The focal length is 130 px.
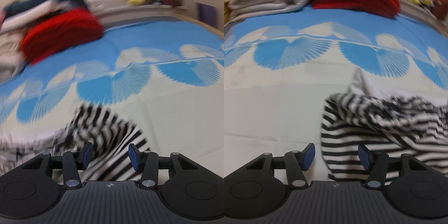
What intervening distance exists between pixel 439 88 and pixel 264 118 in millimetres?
568

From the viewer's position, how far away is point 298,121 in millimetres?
249

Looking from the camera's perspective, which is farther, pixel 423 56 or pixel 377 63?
pixel 423 56

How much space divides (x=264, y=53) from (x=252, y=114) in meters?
0.22

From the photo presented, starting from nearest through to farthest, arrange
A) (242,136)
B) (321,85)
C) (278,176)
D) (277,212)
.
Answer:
(277,212) < (278,176) < (242,136) < (321,85)

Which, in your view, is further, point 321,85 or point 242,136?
point 321,85

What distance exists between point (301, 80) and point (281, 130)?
12.9cm

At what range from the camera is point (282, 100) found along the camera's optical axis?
268mm

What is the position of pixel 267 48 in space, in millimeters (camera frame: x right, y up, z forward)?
(-231, 216, 350)

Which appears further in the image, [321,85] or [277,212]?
[321,85]

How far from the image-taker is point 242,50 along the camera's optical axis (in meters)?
0.34

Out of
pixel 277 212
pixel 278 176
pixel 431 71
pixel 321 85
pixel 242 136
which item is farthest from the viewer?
pixel 431 71

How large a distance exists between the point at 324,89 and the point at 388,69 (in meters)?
0.22

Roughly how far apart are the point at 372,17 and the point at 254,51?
67.8 cm

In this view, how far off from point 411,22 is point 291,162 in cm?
117.6

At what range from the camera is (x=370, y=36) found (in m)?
0.45

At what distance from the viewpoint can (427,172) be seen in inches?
2.25

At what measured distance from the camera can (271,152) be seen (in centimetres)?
21.4

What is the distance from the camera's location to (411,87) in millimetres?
341

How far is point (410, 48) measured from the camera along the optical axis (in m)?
0.47

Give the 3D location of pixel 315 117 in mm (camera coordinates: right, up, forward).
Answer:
(-41, -12, 258)

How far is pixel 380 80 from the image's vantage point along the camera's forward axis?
33.3 centimetres

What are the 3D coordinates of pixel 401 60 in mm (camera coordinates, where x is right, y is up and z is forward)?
(243, 193, 403)
